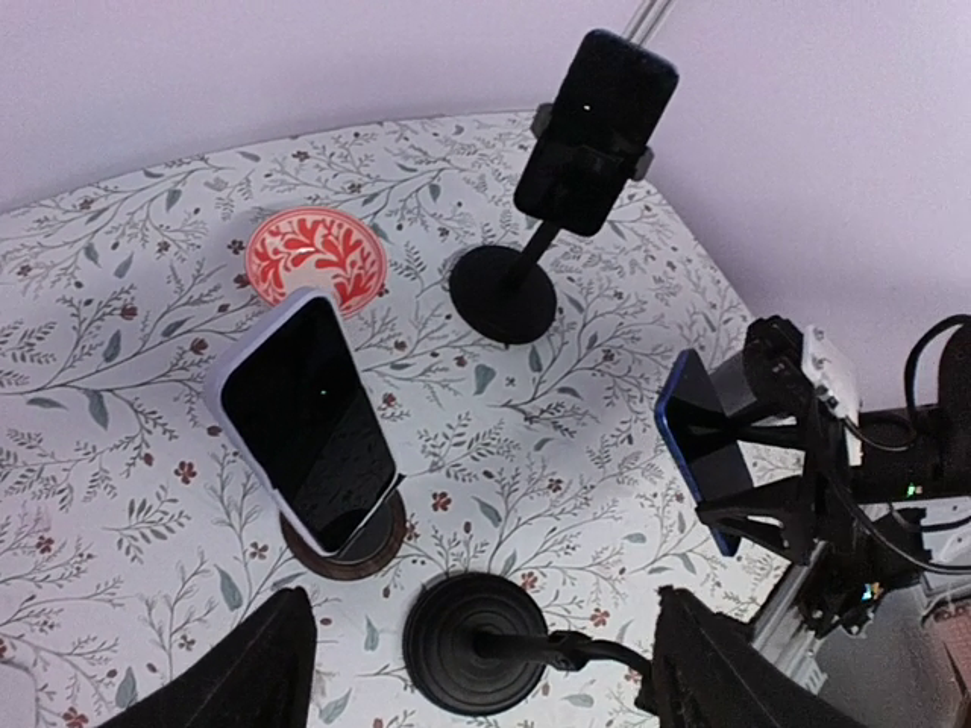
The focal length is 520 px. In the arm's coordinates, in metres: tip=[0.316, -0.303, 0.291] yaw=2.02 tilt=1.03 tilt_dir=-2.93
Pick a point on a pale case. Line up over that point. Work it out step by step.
Pale case: at (311, 416)
Where the gripper would land: (332, 625)
Gap right in the picture ~ -0.034 m
Gap up in the picture ~ 0.092 m
Picture right, in the arm's axes = (cos(yaw), sin(yaw)) = (cos(2.02), sin(2.02)) = (-0.434, 0.901)
Picture up, in the arm's axes = (-sin(yaw), cos(yaw)) = (-0.901, -0.434)
Move = gap right * picture right + gap up * picture up = -0.034 * (-0.434, 0.901) + 0.092 * (-0.901, -0.434) = (-0.068, -0.071) m
New position = tip + move = (0.316, -0.303) + (-0.068, -0.071) = (0.248, -0.374) m
Length of the move = sqrt((-0.068)**2 + (-0.071)**2) = 0.098 m
Lined up to begin with (within 0.02 m)? 0.098 >= 0.02, so no
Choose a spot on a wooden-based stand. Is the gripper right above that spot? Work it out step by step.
Wooden-based stand: at (380, 548)
Where the gripper would land: (332, 625)
Gap right in the picture ~ 0.030 m
Gap up in the picture ~ 0.059 m
Picture right, in the arm's axes = (cos(yaw), sin(yaw)) = (cos(2.02), sin(2.02)) = (-0.434, 0.901)
Picture up, in the arm's axes = (-sin(yaw), cos(yaw)) = (-0.901, -0.434)
Move = gap right * picture right + gap up * picture up = 0.030 * (-0.434, 0.901) + 0.059 * (-0.901, -0.434) = (-0.066, 0.001) m
New position = tip + move = (0.316, -0.303) + (-0.066, 0.001) = (0.250, -0.302) m
Length of the move = sqrt((-0.066)**2 + 0.001**2) = 0.066 m
Lined up (within 0.02 m)? 0.066 >= 0.02, so no
